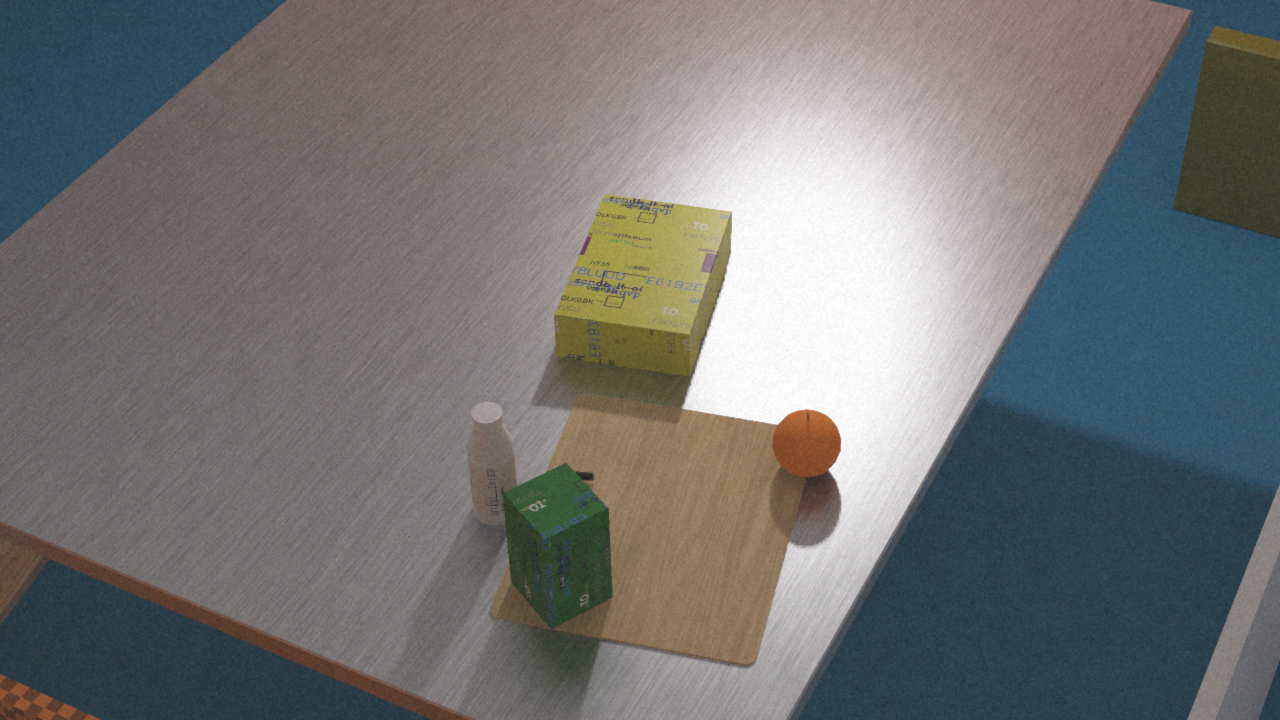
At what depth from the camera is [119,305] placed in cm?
227.5

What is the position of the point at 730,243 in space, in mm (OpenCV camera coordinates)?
(103, -133, 2305)

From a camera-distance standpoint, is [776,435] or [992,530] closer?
[776,435]

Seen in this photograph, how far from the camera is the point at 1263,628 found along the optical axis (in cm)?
193.8

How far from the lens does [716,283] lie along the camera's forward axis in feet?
7.378

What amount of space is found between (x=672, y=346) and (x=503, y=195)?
37.9cm

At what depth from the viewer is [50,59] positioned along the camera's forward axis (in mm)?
3963

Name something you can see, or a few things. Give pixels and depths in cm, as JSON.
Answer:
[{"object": "bottle", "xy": [490, 462], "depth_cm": 195.2}]

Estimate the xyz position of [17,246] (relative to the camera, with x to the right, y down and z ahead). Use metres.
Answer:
(-0.727, -0.133, 2.357)

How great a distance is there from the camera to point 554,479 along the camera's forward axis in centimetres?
187.9

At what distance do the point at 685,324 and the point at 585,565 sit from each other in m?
0.359

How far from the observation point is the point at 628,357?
2.169 m

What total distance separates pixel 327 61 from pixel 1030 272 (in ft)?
3.156

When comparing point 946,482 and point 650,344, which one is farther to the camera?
point 946,482

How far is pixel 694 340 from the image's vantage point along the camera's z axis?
85.08 inches

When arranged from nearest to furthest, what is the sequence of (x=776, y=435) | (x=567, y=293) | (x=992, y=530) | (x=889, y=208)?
(x=776, y=435) < (x=567, y=293) < (x=889, y=208) < (x=992, y=530)

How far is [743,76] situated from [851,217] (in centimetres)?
31.6

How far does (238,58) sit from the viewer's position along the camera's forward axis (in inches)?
103.92
